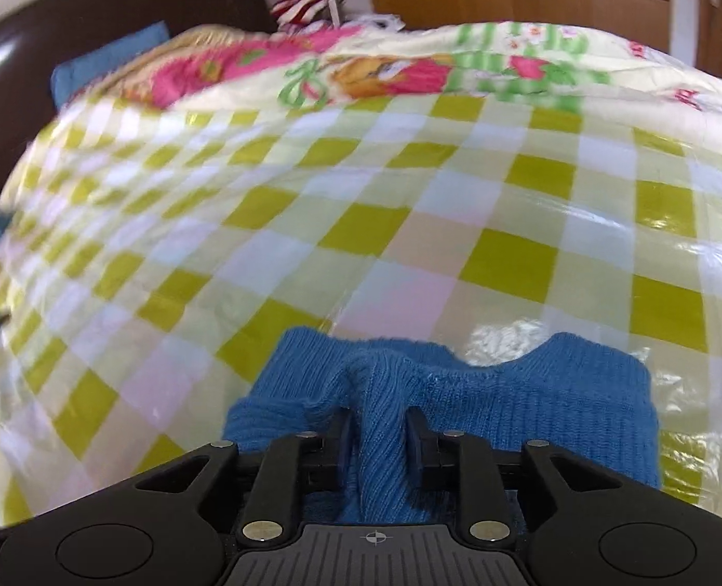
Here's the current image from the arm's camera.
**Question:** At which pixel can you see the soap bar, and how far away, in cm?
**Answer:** Not in view.

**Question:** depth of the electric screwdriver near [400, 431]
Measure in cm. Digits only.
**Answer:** Not in frame.

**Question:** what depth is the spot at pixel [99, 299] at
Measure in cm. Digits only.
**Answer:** 30.6

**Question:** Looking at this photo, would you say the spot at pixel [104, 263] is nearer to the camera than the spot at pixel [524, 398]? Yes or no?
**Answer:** No.

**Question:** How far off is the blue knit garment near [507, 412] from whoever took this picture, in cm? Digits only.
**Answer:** 12.0

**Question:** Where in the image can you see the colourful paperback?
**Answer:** No colourful paperback in view.

